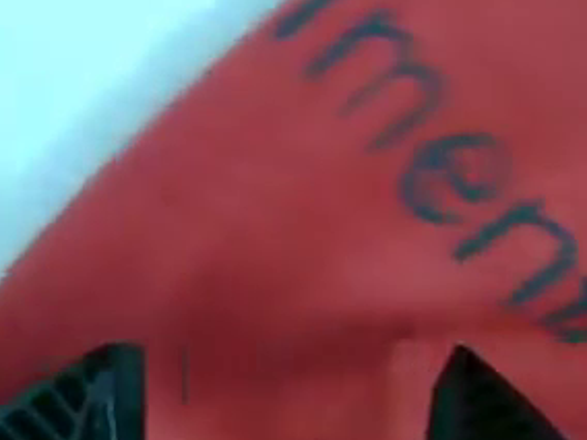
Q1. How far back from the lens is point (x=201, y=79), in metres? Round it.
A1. Its depth is about 0.13 metres.

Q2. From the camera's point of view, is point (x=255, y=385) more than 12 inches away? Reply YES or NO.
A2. NO.

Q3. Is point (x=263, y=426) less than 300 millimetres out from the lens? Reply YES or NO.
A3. YES.

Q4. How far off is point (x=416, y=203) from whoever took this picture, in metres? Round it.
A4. Its depth is about 0.14 metres.

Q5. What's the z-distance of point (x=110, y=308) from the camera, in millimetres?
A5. Estimated at 136 millimetres.

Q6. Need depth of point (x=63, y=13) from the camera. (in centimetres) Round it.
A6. It's 12 centimetres away.

